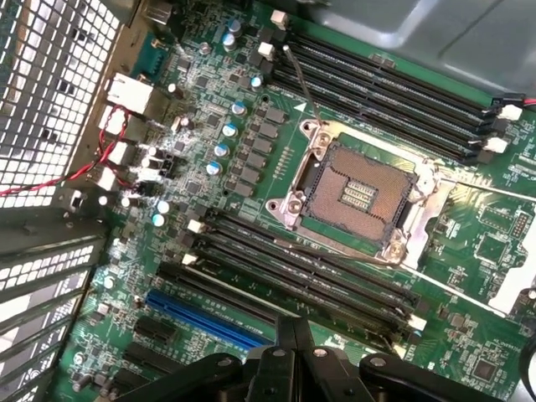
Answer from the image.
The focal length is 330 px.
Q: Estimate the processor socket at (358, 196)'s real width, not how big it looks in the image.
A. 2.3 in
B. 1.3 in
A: A.
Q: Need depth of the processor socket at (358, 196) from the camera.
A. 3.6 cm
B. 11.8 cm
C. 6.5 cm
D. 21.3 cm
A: D.
